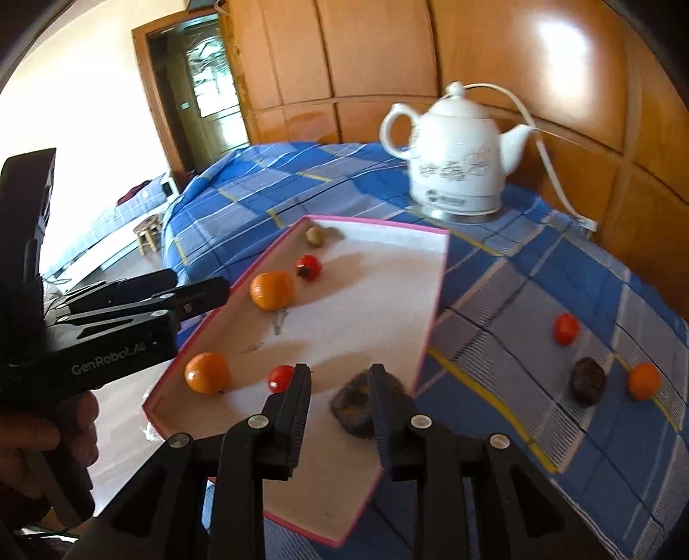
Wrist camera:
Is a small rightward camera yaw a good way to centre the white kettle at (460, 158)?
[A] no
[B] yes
[B]
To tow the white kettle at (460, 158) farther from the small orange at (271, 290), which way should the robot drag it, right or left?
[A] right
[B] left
[A]
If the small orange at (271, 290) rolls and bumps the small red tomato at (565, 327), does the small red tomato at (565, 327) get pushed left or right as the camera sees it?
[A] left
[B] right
[B]
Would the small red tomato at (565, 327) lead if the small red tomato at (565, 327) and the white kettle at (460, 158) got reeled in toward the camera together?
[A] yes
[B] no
[A]
